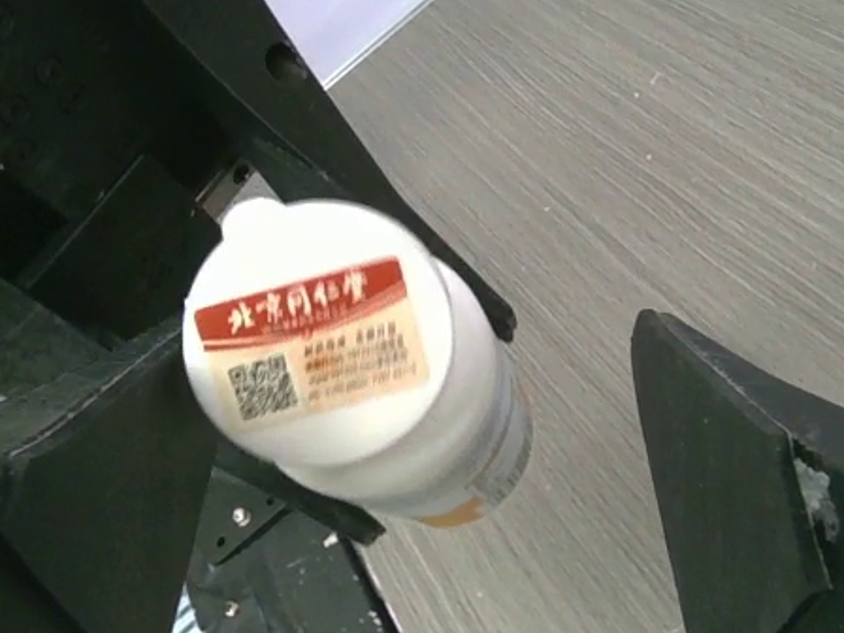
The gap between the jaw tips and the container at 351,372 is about 0.039 meters.
